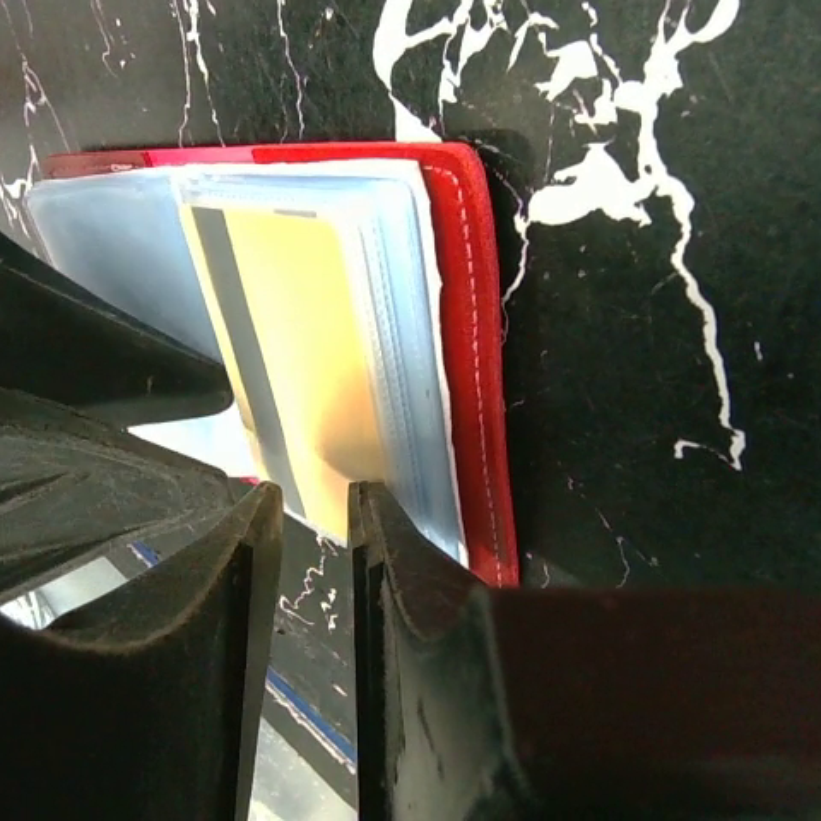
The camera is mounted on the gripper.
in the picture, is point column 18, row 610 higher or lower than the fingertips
lower

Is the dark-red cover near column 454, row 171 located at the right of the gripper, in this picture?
yes

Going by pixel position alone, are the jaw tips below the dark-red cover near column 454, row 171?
yes

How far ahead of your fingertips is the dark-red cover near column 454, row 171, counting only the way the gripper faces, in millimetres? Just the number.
14

